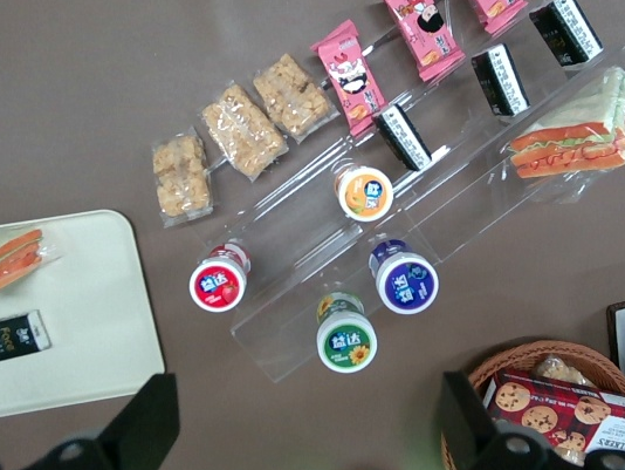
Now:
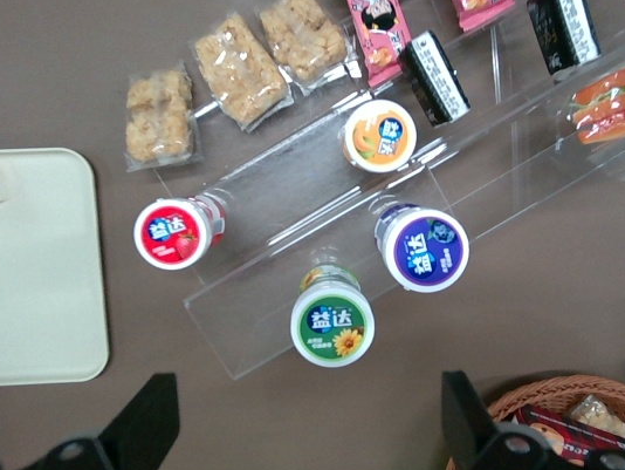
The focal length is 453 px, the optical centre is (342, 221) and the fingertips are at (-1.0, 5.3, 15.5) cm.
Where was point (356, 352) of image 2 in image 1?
[366, 360]
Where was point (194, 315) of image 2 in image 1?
[240, 341]
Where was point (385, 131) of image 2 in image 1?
[369, 191]
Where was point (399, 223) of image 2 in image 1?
[387, 268]
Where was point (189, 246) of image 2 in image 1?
[231, 293]
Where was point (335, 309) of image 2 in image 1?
[348, 333]
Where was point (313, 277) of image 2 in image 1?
[327, 304]
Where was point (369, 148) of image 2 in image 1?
[358, 205]
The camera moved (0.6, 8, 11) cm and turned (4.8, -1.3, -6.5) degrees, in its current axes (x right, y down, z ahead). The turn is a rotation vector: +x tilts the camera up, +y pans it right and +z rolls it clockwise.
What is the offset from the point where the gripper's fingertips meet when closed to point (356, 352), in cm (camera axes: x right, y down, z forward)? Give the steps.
Match in image 1: (366, 360)
Lens distortion: small
With the camera's turn undone = (366, 360) rotated by (-4.8, 1.3, 6.5) degrees = (359, 405)
Parallax in y = 405 - 352 = 53 px
Pixels from centre = 405 - 221 = 184 px
Depth = (focal length · move down - pixels from centre · move ahead) / parallax = (453 · 8 - 184 · 11) / 53 = (3624 - 2024) / 53 = 1600 / 53 = 30.2 cm
Right of the camera = (x - centre x) · depth / focal length = (356 - 342) · 30.2 / 453 = 0.9 cm
Down from the camera = (y - centre y) · depth / focal length = (352 - 221) · 30.2 / 453 = 8.7 cm
From the fingertips = (right, down, depth) - fingertips = (0.9, 8.7, 30.2) - (-1.0, 5.3, 15.5) = (1.9, 3.4, 14.7) cm
Between the fingers? no
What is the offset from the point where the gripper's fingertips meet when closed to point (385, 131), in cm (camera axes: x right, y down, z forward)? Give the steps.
Match in image 1: (369, 191)
Lens distortion: small
With the camera's turn undone = (369, 191) rotated by (-4.8, 1.3, 6.5) degrees = (380, 233)
Parallax in y = 233 - 131 = 102 px
Pixels from centre = 233 - 221 = 12 px
Depth = (focal length · move down - pixels from centre · move ahead) / parallax = (453 · 8 - 12 · 11) / 102 = (3624 - 132) / 102 = 3492 / 102 = 34.2 cm
Right of the camera = (x - centre x) · depth / focal length = (385 - 342) · 34.2 / 453 = 3.2 cm
Down from the camera = (y - centre y) · depth / focal length = (131 - 221) · 34.2 / 453 = -6.8 cm
From the fingertips = (right, down, depth) - fingertips = (3.2, -6.8, 34.2) - (-1.0, 5.3, 15.5) = (4.2, -12.1, 18.7) cm
Between the fingers? no
